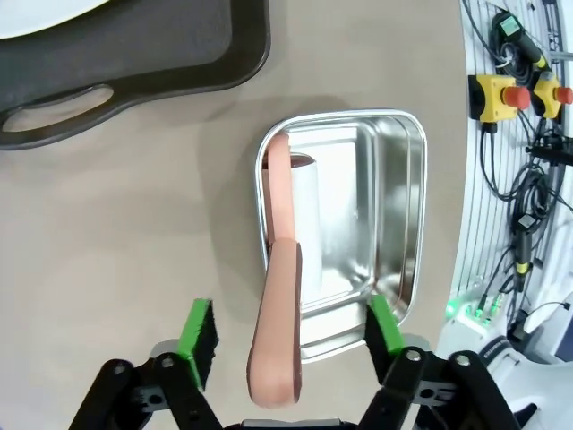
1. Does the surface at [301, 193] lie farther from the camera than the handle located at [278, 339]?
Yes.
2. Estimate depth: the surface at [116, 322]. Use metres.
0.237m.
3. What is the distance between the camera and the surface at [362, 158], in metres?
0.263m.
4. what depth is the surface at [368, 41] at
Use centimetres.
23.4cm.
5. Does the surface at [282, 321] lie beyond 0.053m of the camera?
Yes.
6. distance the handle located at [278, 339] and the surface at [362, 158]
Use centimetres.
18.7cm.
